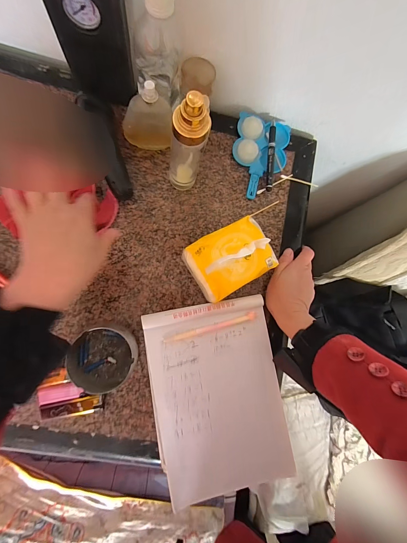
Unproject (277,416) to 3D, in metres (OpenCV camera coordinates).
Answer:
(0.111, 0.219, 0.395)

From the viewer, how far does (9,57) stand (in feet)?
1.327

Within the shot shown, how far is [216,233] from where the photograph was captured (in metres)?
0.381

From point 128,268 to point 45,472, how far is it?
544mm

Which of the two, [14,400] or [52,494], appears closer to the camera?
[14,400]

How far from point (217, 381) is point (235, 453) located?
0.111 m

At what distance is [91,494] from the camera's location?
572mm

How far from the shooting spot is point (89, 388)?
0.343 metres

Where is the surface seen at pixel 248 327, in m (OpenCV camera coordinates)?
(0.070, 0.088, 0.411)

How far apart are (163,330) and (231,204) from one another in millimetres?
231

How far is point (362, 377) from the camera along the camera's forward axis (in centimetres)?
27.9

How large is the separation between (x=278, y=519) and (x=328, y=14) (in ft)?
3.347

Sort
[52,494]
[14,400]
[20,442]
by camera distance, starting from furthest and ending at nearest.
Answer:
[52,494], [20,442], [14,400]

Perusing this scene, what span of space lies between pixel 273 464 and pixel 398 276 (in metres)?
0.469

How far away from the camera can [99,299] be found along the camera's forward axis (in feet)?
1.281

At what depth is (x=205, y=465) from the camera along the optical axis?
38.2cm

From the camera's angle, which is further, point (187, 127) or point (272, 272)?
point (272, 272)

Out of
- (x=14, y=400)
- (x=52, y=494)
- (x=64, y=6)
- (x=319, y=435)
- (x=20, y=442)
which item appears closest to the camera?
(x=14, y=400)

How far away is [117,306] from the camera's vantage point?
1.290 ft

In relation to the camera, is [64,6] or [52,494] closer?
[64,6]

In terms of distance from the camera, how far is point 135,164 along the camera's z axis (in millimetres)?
420

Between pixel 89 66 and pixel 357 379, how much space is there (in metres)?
0.508

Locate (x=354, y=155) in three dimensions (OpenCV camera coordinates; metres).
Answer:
(0.301, -0.231, 0.520)
